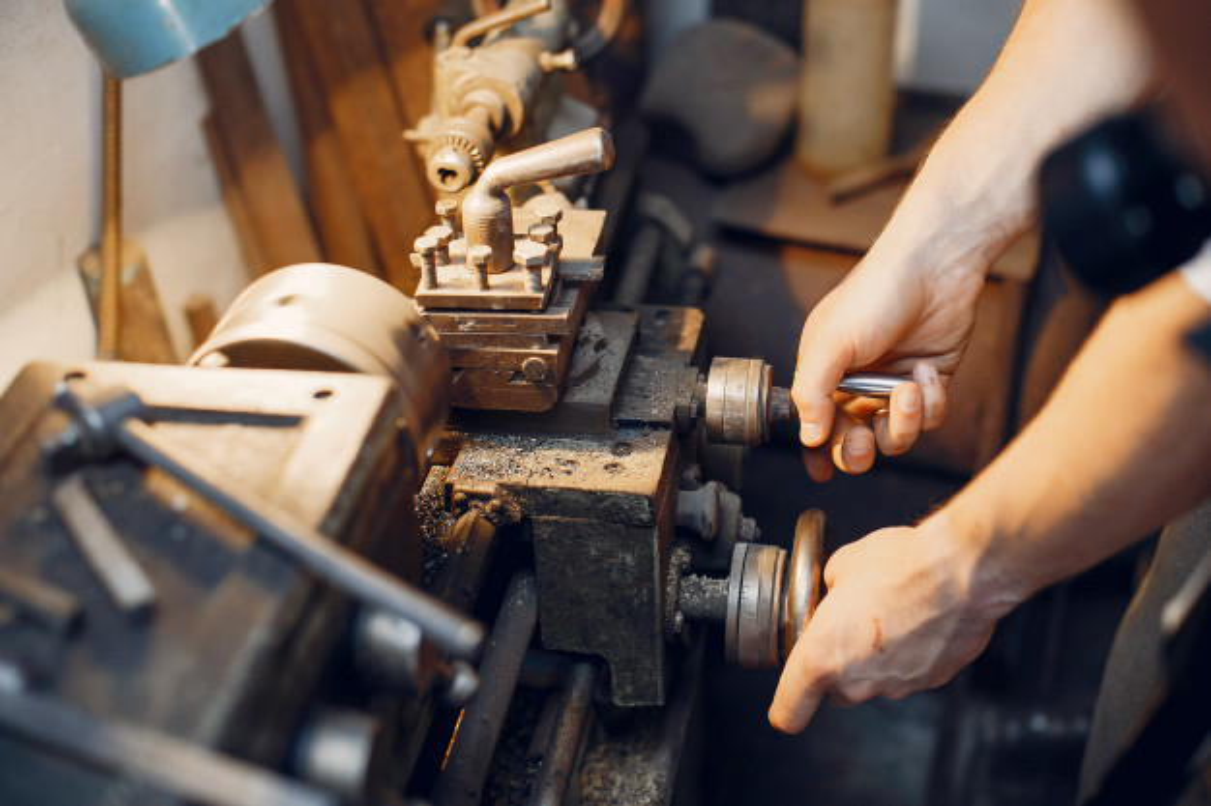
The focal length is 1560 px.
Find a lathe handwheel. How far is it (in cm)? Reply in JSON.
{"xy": [803, 578], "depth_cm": 91.4}
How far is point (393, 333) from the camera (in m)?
0.84
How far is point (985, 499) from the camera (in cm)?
82.2
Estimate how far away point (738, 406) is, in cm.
92.7
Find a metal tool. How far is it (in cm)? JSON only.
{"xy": [252, 513], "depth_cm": 70.8}
